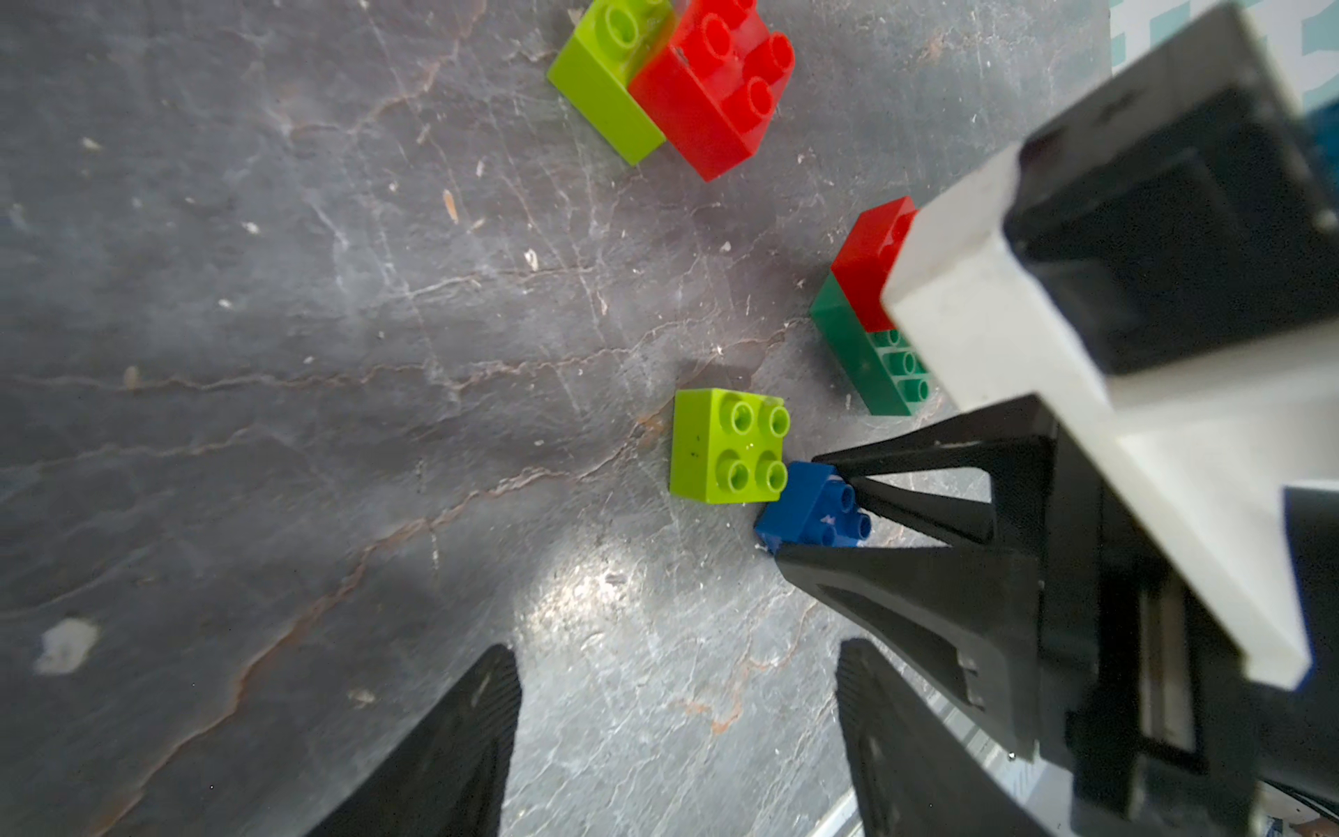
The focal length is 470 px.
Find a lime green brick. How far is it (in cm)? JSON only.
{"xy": [727, 466], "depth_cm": 13.5}
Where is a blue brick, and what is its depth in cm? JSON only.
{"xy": [816, 515], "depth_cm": 16.3}
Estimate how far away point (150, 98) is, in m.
0.083
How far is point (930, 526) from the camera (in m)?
0.165
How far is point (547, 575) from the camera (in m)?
0.126
